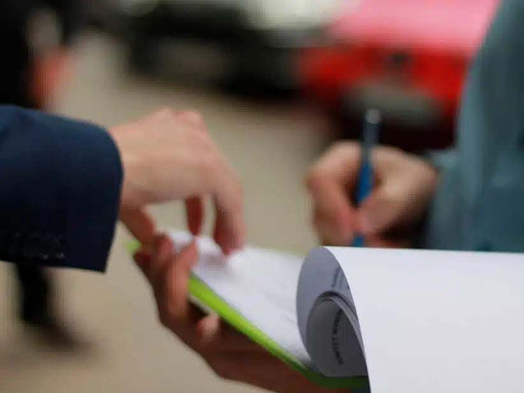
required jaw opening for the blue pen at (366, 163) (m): 0.01
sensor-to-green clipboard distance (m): 0.72
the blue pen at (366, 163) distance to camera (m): 1.00
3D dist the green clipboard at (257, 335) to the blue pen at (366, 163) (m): 0.32
